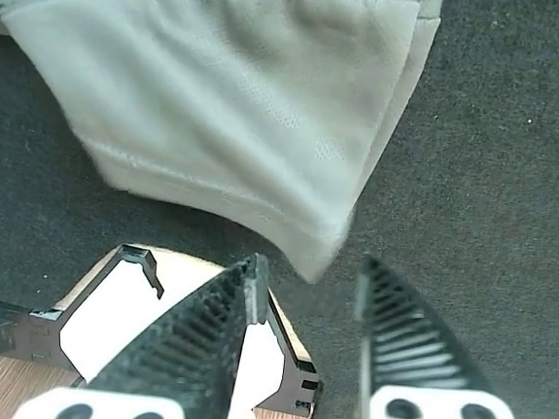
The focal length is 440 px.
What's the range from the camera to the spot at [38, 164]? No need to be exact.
186 millimeters
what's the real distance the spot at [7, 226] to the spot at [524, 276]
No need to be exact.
232 millimeters
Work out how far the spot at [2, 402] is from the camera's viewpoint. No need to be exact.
251 millimeters
